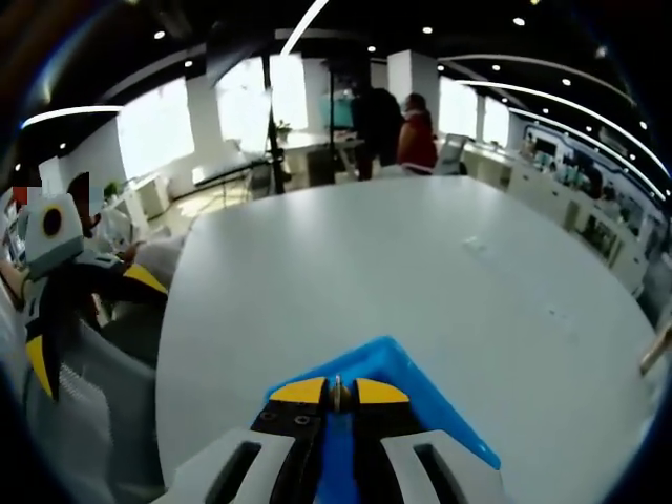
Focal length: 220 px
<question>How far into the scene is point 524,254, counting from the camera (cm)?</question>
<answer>38.8 cm</answer>
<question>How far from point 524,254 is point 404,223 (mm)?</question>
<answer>309 mm</answer>
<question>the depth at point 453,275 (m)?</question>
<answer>0.341 m</answer>
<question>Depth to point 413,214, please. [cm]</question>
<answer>52.2 cm</answer>
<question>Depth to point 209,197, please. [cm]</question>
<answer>290.2 cm</answer>
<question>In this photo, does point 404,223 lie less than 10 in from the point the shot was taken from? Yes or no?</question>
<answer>no</answer>
